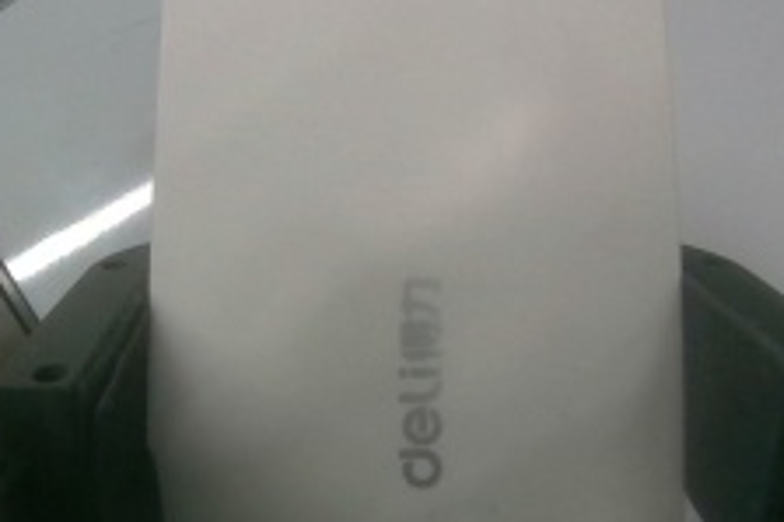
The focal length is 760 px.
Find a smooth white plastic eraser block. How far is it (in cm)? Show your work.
Position in the image: (414, 225)
Edge pixels: (152, 259), (680, 259)
Span in pixels = 680 - 152 = 528 px
Physical span ≈ 6.1 cm
Distance from the camera = focal length · physical span / span in pixels = 760 · 6.1 / 528 = 8.8 cm
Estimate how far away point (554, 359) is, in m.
0.085
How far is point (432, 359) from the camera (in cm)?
8.5
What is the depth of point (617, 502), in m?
0.083
